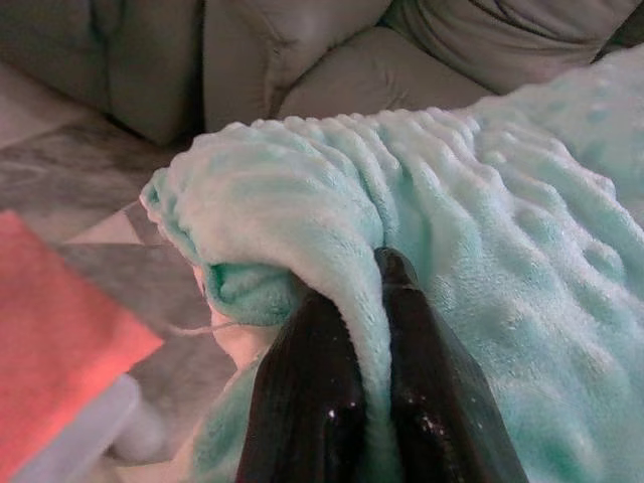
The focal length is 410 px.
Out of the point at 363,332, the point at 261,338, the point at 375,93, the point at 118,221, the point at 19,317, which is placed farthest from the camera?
the point at 118,221

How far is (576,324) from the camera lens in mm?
97

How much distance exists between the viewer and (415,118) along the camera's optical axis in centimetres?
16.8

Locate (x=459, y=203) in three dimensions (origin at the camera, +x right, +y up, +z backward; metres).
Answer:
(0.039, 0.011, -0.120)

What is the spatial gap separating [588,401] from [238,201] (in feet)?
0.29

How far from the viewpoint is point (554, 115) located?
0.19m

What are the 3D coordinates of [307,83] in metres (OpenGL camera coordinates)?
(-0.036, 0.287, -0.743)

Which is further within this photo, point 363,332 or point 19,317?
point 19,317

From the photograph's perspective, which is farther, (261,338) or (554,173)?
(554,173)

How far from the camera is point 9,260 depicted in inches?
19.49

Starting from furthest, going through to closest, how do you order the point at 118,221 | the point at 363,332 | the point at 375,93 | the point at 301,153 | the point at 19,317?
1. the point at 118,221
2. the point at 375,93
3. the point at 19,317
4. the point at 301,153
5. the point at 363,332

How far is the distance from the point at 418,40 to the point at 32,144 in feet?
3.32

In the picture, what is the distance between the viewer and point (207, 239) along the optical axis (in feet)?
0.34

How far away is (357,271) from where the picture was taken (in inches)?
2.77

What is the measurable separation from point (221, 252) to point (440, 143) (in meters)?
0.09

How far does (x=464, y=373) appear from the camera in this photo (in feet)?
0.20

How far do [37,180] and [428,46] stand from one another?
1.02 metres

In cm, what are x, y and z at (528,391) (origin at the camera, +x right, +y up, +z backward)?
(4.1, -3.1, -8.3)

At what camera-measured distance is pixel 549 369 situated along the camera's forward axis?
0.09 meters

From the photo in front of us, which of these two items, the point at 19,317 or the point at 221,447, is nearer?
the point at 221,447

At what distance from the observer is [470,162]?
14.3cm

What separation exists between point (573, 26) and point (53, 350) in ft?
4.02

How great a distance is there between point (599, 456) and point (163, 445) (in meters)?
0.83
